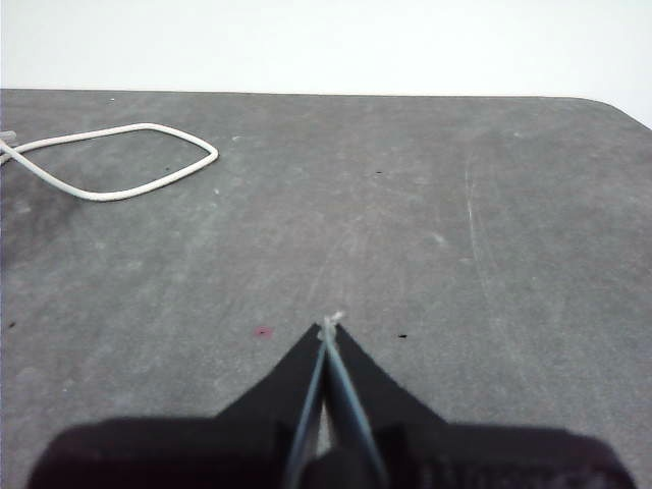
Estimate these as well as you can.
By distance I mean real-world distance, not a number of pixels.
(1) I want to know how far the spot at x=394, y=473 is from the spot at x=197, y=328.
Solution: The actual distance between the spot at x=394, y=473 and the spot at x=197, y=328 is close to 0.248 m.
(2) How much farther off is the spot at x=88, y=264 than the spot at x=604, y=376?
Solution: The depth gap between the spot at x=604, y=376 and the farther spot at x=88, y=264 is 0.076 m.
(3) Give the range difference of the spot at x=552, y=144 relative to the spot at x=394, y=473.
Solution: Along the optical axis, the spot at x=552, y=144 is offset behind the spot at x=394, y=473 by 0.501 m.
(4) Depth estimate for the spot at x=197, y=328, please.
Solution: The spot at x=197, y=328 lies at roughly 0.291 m from the camera.
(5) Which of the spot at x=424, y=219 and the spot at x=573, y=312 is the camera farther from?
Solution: Of the two, the spot at x=424, y=219 and the spot at x=573, y=312, the farther is the spot at x=424, y=219.
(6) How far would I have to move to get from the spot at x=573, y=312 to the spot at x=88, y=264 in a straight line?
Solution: A string stretched from the spot at x=573, y=312 to the spot at x=88, y=264 would measure 0.346 m.
